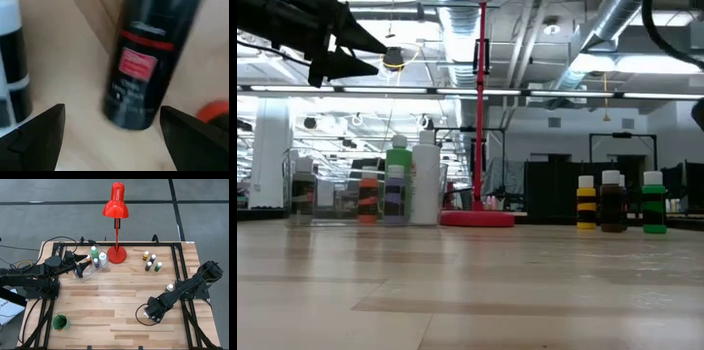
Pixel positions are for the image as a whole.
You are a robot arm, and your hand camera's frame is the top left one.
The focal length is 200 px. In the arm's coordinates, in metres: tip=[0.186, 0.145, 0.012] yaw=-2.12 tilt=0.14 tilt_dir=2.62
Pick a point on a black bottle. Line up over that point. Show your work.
Black bottle: at (153, 53)
Where the gripper would land: (114, 112)
Error right in the picture ≈ 0.015 m
Error up in the picture ≈ 0.036 m
Picture right, in the arm's axes = (cos(yaw), sin(yaw)) = (cos(-2.12), sin(-2.12)) = (-0.522, -0.853)
Picture up, in the arm's axes = (-sin(yaw), cos(yaw)) = (0.853, -0.522)
Move = error right * picture right + error up * picture up = 0.015 * (-0.522, -0.853) + 0.036 * (0.853, -0.522) = (0.023, -0.032) m
Target = tip + move = (0.186, 0.145) + (0.023, -0.032) = (0.209, 0.113) m
Length of the move = sqrt(0.023^2 + (-0.032)^2) = 0.039 m
Lined up before moving (within 0.02 m)? 0.039 >= 0.02, so no
